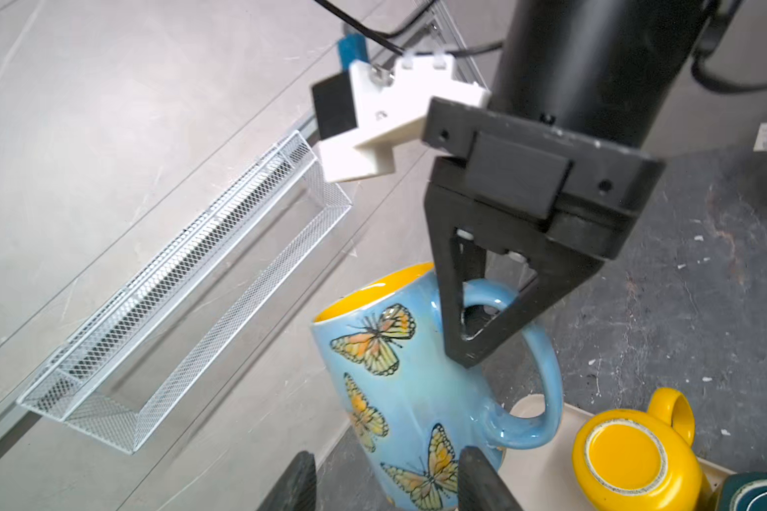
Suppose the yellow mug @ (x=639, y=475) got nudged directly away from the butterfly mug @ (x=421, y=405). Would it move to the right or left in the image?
right
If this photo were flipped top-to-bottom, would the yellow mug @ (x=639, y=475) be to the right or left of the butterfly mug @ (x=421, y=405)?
right
